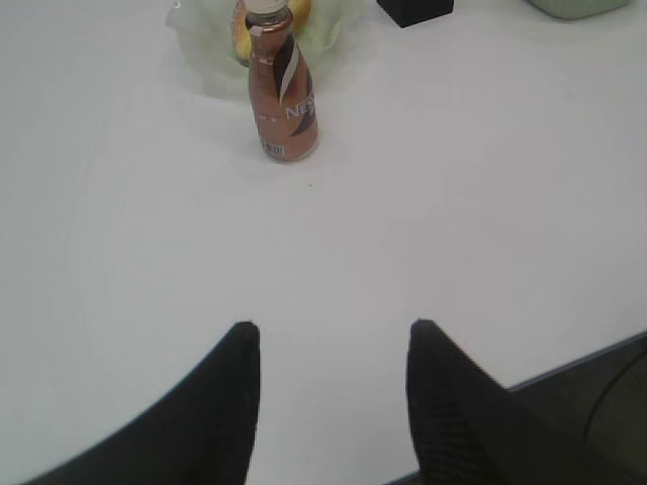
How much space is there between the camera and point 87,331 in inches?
15.43

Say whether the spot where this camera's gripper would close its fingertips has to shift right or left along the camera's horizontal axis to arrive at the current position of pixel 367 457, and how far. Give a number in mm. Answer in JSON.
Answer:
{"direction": "right", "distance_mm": 26}

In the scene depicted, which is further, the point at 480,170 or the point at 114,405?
the point at 480,170

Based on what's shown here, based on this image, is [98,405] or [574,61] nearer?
[98,405]

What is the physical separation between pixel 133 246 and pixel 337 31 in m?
0.32

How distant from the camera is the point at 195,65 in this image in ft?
1.91

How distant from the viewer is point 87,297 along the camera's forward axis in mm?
411

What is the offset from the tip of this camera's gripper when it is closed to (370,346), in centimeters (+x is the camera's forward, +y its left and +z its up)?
(24.9, -3.2, -5.7)

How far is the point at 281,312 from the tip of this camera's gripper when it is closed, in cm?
27.5

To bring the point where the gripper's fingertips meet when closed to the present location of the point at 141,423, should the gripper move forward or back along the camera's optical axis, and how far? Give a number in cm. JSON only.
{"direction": "back", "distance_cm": 4.3}

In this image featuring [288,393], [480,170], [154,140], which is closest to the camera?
[288,393]

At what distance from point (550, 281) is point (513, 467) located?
0.36 metres

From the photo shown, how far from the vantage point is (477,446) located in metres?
0.07

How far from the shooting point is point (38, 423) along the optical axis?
1.153 ft

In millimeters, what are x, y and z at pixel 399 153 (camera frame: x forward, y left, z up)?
(485, -74, 71)

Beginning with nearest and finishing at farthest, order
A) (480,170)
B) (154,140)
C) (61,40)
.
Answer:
(480,170) → (154,140) → (61,40)

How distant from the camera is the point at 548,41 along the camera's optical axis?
0.57 m

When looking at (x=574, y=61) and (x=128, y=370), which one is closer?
(x=128, y=370)

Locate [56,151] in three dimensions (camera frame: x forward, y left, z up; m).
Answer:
(0.520, 0.277, 0.078)

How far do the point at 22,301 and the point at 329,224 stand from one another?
261mm

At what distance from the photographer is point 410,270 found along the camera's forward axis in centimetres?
40.6

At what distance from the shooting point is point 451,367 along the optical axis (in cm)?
9.3

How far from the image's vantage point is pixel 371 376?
0.36 metres

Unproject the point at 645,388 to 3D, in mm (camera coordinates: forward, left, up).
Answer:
(948, -608, -307)

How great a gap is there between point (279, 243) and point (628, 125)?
0.35 metres

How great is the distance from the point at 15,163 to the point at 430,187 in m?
0.42

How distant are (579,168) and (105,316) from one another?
430 mm
